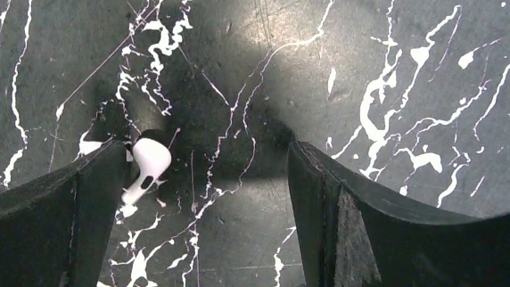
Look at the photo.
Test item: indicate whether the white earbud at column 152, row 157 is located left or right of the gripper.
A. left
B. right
A
